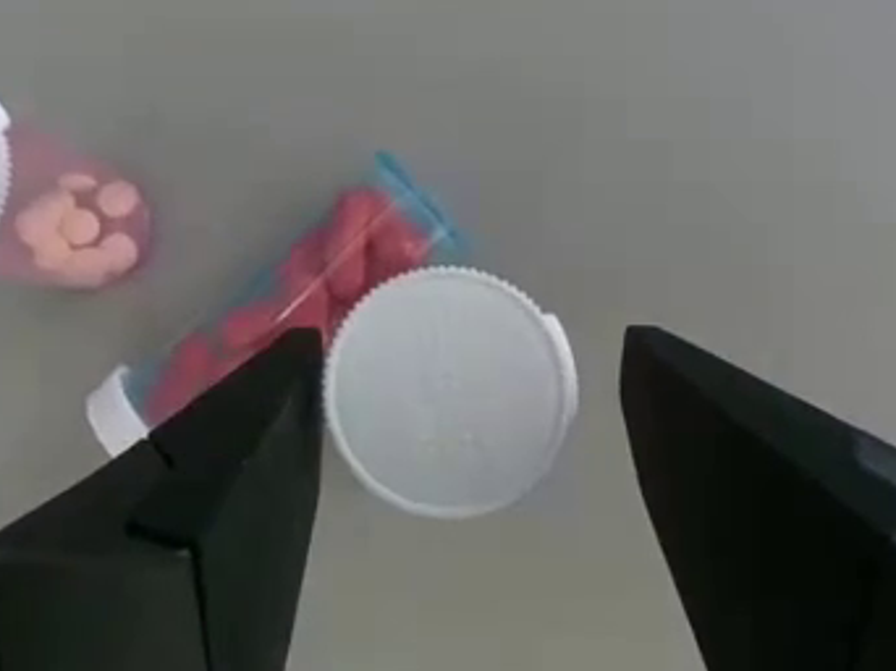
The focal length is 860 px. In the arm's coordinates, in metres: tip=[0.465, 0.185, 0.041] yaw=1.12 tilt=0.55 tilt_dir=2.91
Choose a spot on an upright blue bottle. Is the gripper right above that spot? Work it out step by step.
Upright blue bottle: pixel (446, 386)
Spot straight below the gripper: (495, 375)
Offset right in the picture ≈ -0.004 m
Offset up in the picture ≈ -0.001 m
Picture right, in the arm's axes = (cos(yaw), sin(yaw)) = (cos(1.12), sin(1.12)) = (0.436, 0.900)
Picture up, in the arm's axes = (-sin(yaw), cos(yaw)) = (-0.900, 0.436)
Move = offset right × picture right + offset up × picture up = -0.004 × (0.436, 0.900) + (-0.001) × (-0.900, 0.436) = (-0.001, -0.004) m
Goal = tip + move = (0.465, 0.185) + (-0.001, -0.004) = (0.464, 0.181) m
Distance to move = √((-0.001)² + (-0.004)²) = 0.004 m
Lined up (within 0.02 m)? 0.004 < 0.02, so yes
